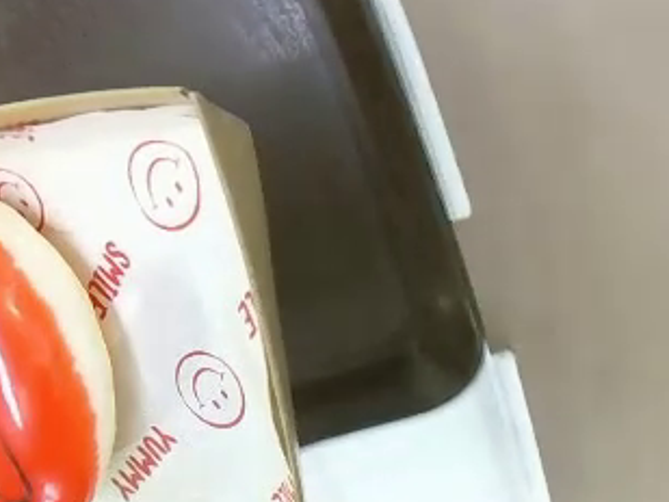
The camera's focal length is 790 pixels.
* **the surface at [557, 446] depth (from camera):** 57 cm.
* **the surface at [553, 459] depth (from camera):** 57 cm.
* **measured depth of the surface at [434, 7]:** 49 cm.
